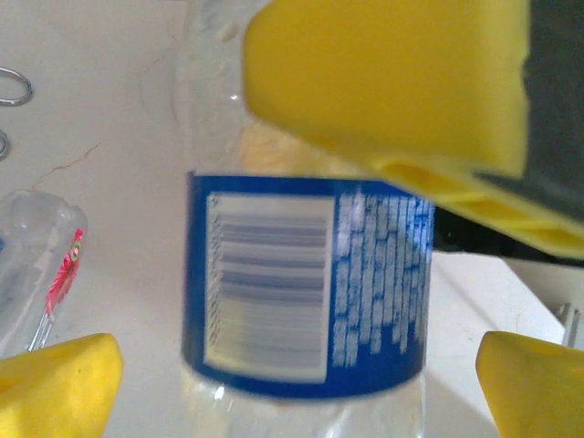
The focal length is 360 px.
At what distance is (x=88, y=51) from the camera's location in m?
0.375

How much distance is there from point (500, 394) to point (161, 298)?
241 millimetres

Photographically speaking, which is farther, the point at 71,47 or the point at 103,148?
the point at 71,47

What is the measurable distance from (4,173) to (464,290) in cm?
48.7

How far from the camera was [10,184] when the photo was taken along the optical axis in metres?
0.267

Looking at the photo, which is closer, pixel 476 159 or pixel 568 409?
pixel 476 159

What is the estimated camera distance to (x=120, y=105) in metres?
0.357

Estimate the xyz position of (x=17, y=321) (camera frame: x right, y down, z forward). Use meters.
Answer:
(-0.144, 0.054, 0.186)

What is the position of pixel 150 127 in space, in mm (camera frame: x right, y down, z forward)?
(-143, -91, 358)

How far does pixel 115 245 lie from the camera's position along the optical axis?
0.279 metres

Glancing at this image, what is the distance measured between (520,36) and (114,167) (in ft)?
1.096

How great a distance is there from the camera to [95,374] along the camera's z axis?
83 millimetres

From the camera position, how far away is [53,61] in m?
0.347

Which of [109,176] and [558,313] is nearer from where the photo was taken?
[109,176]

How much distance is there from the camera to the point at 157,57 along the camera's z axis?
421mm

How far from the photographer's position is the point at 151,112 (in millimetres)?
370

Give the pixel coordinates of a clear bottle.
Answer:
(306, 283)

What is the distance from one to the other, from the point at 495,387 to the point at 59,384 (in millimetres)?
98
